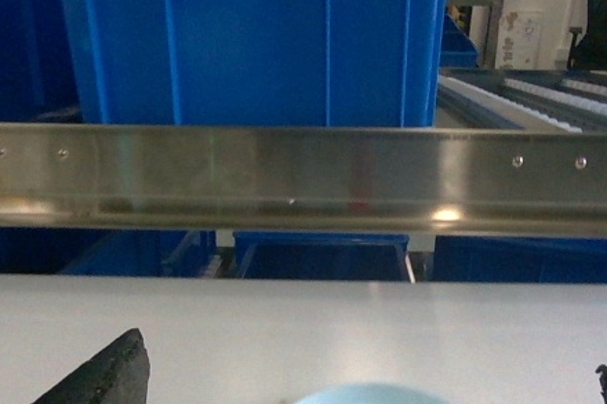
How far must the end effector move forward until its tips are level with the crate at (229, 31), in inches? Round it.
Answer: 16 in
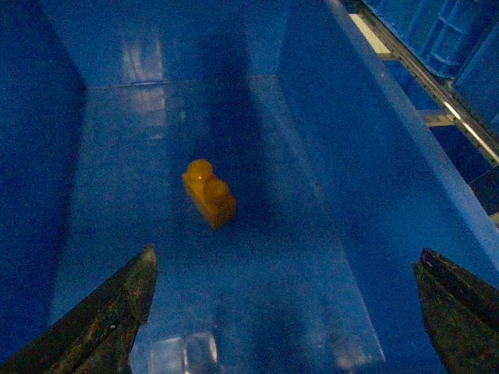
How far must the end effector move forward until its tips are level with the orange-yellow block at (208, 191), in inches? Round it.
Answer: 9 in
